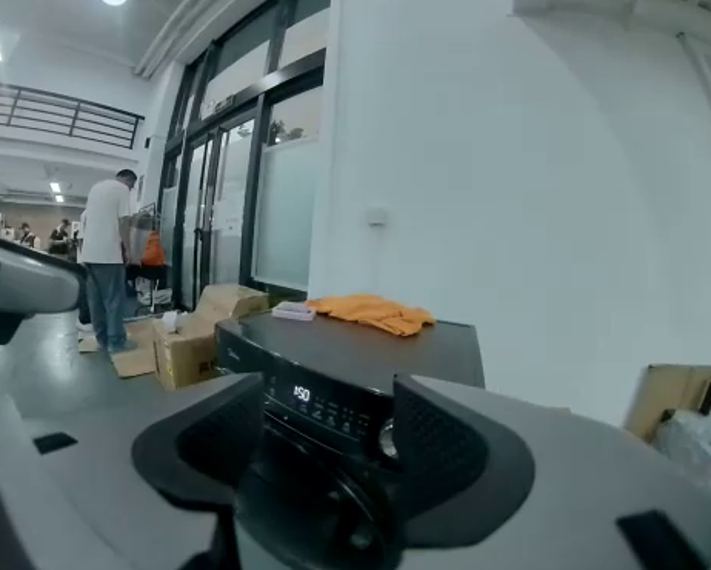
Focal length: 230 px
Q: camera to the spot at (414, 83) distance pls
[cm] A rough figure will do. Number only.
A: 97
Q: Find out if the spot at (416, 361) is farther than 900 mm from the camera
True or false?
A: False
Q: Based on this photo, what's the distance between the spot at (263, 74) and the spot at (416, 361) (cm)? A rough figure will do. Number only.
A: 303
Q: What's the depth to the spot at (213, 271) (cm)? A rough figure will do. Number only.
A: 233
